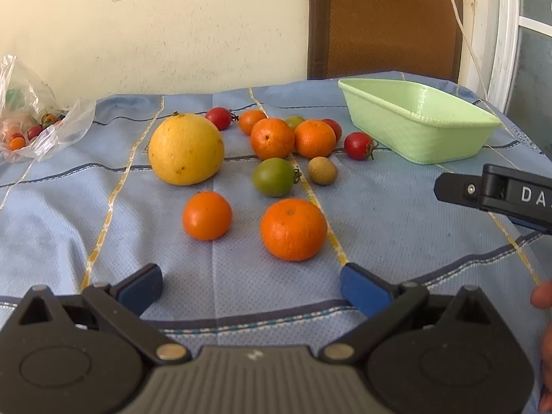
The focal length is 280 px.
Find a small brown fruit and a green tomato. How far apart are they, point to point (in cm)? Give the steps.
Small brown fruit: pixel (322, 171), depth ≈ 22.1 cm
Green tomato: pixel (272, 176), depth ≈ 20.5 cm
Offset in the image plane ≈ 4.1 cm
Depth offset = 22.1 - 20.5 = 1.6 cm
Distance = √(offset in the image plane² + depth offset²) = √(4.1² + 1.6²) = 4.4 cm
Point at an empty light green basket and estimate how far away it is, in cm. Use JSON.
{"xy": [415, 130], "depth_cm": 23.2}
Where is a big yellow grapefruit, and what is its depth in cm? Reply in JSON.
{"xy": [186, 148], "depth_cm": 20.7}
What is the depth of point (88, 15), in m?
0.357
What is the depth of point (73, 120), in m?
0.257
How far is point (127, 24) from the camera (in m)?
0.386
